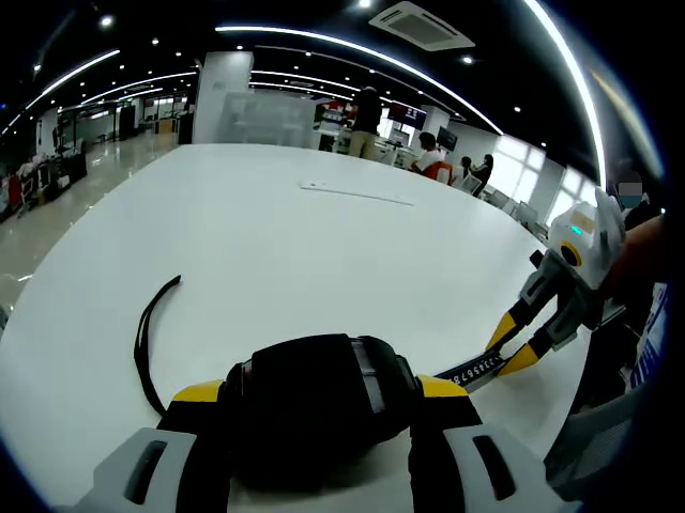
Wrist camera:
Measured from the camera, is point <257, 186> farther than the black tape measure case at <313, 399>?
Yes
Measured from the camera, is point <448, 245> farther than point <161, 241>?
Yes
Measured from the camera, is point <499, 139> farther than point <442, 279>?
Yes
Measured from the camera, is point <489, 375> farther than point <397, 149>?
No
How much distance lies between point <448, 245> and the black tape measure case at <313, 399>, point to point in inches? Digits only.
15.9
